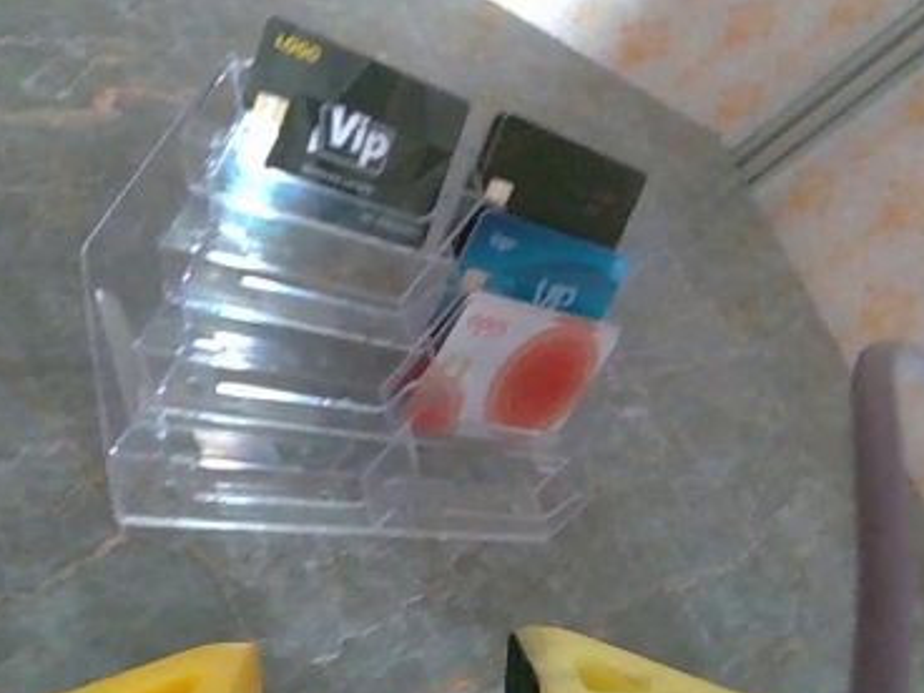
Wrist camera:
<question>If a flashlight at the black Vip card at 367,129 were aimed straight at the blue credit card at 518,259, which way across the photo would its beam point, left or right?</question>
<answer>Right.</answer>
<question>In a left-right flipped copy of this picture, which side would the black Vip card at 367,129 be on relative to the blue credit card at 518,259, left or right?</question>
<answer>Right.</answer>
<question>If you crop this photo from the bottom edge upward, is the black Vip card at 367,129 the last of the two to be cut away, compared with the blue credit card at 518,259?</question>
<answer>Yes.</answer>
